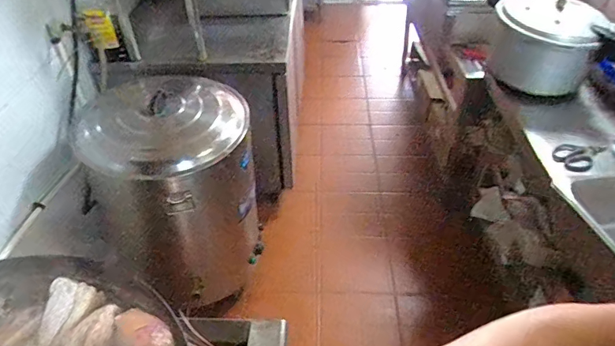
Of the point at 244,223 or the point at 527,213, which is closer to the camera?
the point at 527,213

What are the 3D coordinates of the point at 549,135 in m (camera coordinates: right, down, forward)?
(0.705, -0.109, 1.293)

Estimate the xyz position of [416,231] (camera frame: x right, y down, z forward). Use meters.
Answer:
(0.506, 0.268, 2.058)

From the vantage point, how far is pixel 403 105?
9.311 ft

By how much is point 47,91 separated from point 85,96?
0.155m

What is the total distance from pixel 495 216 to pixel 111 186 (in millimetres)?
1500

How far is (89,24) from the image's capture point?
161.9cm

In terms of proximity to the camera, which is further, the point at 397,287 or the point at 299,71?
the point at 299,71

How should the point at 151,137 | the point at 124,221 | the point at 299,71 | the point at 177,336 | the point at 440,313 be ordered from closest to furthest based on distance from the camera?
the point at 177,336 → the point at 151,137 → the point at 124,221 → the point at 440,313 → the point at 299,71

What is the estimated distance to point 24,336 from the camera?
2.157 feet

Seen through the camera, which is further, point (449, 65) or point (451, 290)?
point (449, 65)

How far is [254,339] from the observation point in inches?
32.85

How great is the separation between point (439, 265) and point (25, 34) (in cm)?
167.5

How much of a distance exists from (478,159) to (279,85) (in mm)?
828

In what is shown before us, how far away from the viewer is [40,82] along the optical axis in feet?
4.860

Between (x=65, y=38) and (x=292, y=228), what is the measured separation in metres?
1.153

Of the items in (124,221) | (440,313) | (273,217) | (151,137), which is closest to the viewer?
(151,137)

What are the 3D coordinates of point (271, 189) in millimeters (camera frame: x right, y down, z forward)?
(-158, 75, 1954)

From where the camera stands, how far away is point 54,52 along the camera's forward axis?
1.550 m

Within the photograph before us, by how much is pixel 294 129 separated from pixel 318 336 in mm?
1075

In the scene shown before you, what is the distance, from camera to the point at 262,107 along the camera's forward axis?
183.4 centimetres

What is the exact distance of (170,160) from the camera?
1312 millimetres

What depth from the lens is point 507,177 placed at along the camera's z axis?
1.692m
